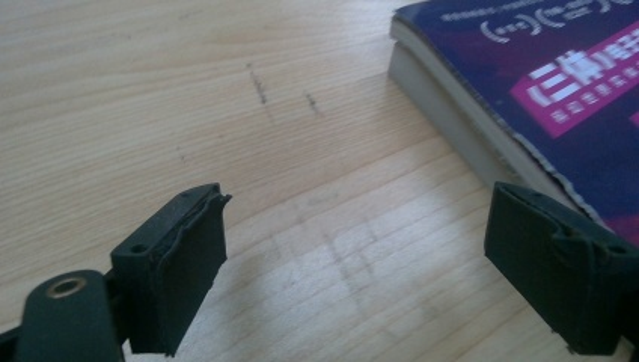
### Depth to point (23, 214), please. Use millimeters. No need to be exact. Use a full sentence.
The depth of point (23, 214) is 129 mm.

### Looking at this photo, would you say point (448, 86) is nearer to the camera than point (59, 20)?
Yep.

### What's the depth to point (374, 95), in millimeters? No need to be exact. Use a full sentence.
Measured from the camera, point (374, 95) is 160 mm away.

